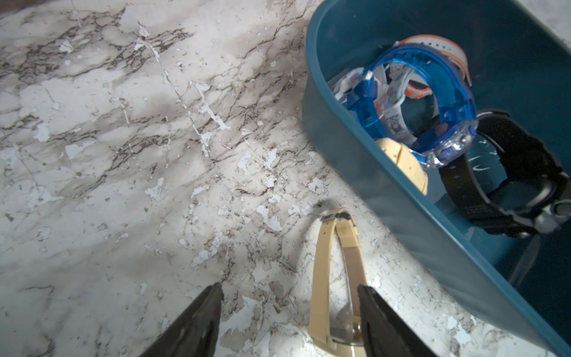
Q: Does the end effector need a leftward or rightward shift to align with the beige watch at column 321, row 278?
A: Right.
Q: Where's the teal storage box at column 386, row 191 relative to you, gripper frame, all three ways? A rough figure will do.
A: 5 cm to the right, 3 cm up and 3 cm forward.
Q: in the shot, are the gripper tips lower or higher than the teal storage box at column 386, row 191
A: Lower.
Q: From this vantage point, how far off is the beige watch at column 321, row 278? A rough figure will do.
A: 12 cm.
